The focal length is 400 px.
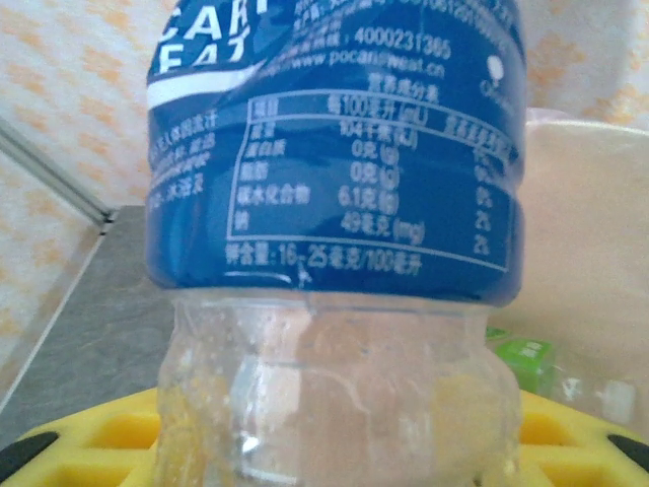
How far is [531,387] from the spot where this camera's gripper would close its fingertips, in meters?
0.323

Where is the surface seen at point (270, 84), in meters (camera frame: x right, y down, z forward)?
(-0.009, -0.024, 0.062)

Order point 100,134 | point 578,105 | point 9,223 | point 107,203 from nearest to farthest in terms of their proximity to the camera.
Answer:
point 578,105
point 100,134
point 9,223
point 107,203

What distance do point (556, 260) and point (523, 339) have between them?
0.117m

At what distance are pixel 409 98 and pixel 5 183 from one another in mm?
829

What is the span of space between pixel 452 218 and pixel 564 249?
269 mm

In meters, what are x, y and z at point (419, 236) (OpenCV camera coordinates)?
(0.014, -0.001, 0.061)

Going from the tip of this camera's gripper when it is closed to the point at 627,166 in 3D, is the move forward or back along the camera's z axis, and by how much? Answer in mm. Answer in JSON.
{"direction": "forward", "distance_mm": 124}

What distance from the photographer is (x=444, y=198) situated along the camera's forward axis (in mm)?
63

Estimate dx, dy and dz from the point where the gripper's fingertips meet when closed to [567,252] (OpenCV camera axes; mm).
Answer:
(173, -27, 192)

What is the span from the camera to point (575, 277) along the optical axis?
295mm

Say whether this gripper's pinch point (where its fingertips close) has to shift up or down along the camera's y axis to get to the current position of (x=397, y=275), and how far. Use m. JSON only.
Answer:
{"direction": "up", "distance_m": 0.030}

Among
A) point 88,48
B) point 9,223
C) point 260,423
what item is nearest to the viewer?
point 260,423

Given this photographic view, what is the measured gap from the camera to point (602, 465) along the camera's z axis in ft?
0.182

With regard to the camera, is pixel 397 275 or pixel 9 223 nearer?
pixel 397 275

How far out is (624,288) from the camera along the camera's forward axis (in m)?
0.266

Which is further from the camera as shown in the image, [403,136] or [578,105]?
[578,105]

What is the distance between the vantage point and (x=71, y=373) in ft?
1.975

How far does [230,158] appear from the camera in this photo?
0.061 m

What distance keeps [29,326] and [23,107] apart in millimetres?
385

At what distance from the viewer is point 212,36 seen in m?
0.064

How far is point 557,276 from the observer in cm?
30.8

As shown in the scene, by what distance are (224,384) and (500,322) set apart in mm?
394

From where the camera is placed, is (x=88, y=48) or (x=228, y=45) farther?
(x=88, y=48)

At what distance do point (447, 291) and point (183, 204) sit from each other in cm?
4.5

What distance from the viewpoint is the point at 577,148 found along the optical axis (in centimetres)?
22.6

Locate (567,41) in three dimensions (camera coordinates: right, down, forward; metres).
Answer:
(0.209, -0.174, 0.343)
